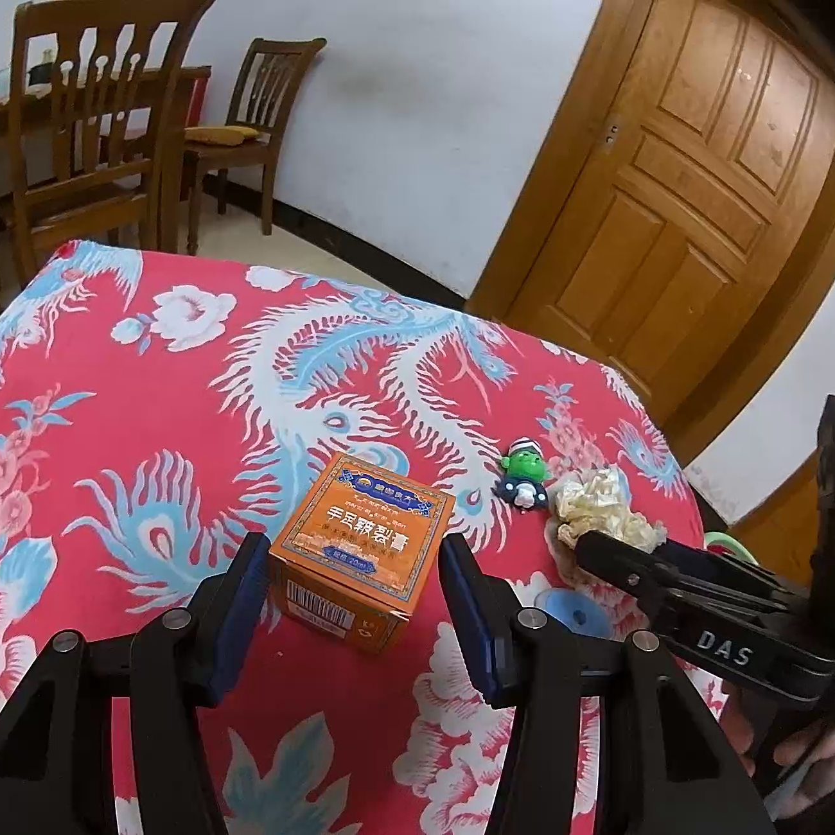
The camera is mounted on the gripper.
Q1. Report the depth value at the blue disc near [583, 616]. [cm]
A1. 16.6 cm

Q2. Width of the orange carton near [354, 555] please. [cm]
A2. 4.3 cm

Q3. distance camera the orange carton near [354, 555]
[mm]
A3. 110 mm

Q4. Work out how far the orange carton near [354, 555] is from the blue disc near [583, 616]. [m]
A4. 0.142 m

